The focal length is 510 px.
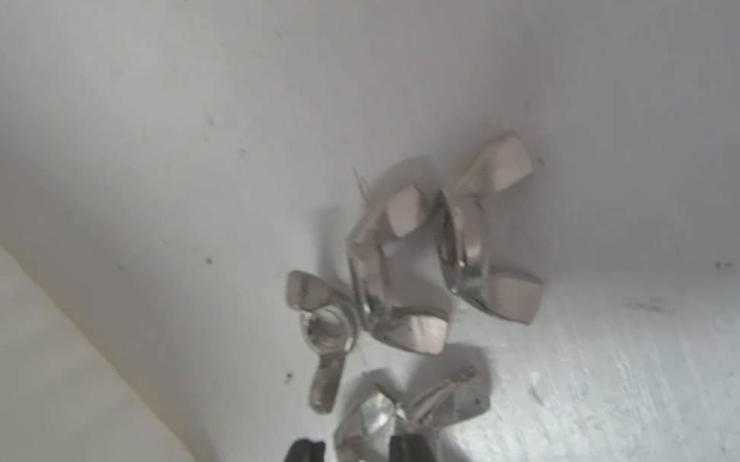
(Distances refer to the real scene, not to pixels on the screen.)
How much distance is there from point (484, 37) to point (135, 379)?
0.137 meters

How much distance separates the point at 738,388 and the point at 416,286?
64 mm

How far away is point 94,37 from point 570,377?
144 mm

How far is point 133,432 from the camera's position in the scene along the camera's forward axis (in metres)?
0.148

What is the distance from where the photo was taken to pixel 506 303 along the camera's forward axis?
0.116 metres

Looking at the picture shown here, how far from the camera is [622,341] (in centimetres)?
11.8

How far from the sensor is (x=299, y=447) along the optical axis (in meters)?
0.091

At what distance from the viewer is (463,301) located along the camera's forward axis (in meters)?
0.124

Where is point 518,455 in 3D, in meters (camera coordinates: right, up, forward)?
(0.033, -0.047, 0.131)

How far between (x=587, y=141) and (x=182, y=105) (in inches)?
3.79

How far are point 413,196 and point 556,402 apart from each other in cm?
5.3

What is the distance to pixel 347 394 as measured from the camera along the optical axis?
139 millimetres

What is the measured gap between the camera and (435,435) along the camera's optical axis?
128mm

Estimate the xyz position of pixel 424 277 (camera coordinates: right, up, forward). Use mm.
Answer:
(12, -9, 124)

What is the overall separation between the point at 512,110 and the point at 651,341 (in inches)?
2.06

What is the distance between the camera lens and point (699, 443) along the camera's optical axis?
0.396 feet

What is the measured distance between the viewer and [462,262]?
112 mm

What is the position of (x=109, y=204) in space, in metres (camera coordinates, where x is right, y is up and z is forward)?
(-0.078, 0.007, 0.143)

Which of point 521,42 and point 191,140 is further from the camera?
point 191,140

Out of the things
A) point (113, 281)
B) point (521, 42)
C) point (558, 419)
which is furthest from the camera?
point (113, 281)

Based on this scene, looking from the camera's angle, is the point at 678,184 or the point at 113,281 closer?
the point at 678,184

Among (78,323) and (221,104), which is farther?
(78,323)

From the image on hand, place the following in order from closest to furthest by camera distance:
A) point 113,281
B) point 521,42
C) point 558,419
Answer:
1. point 521,42
2. point 558,419
3. point 113,281
